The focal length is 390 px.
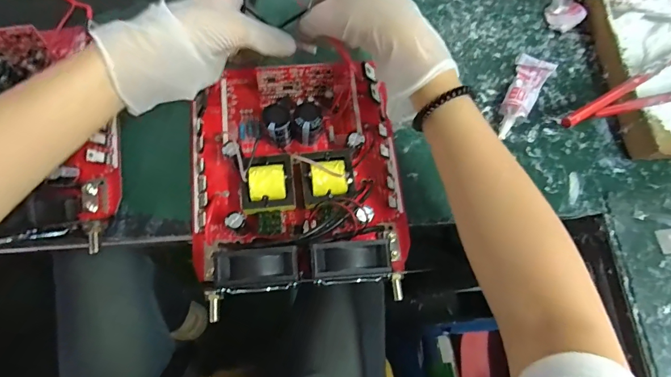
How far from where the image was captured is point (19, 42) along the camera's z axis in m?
0.34

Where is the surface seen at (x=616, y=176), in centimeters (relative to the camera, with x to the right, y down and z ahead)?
(26.8, -1.2, 37.6)

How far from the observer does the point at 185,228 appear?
0.34m

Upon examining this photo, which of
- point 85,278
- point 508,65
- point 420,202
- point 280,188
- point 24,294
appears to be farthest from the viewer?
point 24,294

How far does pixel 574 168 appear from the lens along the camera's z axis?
1.235 feet

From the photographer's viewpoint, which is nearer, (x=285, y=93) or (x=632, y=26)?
(x=285, y=93)

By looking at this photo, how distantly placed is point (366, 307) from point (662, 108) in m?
0.40

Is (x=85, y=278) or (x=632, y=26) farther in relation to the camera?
(x=85, y=278)

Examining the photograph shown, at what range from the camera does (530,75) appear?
1.283ft

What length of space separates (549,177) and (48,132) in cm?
39.7

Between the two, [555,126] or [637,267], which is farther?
[555,126]

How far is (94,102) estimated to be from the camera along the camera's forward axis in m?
0.25

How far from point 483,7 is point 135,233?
408 mm

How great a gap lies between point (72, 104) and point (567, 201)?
1.326ft

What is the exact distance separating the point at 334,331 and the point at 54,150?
0.38 metres

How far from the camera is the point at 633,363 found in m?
0.34

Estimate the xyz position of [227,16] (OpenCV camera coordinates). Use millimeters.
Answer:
(-81, -129, 295)

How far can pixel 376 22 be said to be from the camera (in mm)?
265

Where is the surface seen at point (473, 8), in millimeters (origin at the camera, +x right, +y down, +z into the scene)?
(145, -190, 416)

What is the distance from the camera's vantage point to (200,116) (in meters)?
0.36

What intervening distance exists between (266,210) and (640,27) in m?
0.43

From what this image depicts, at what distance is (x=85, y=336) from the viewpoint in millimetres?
494

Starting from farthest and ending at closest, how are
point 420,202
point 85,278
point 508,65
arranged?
point 85,278
point 508,65
point 420,202
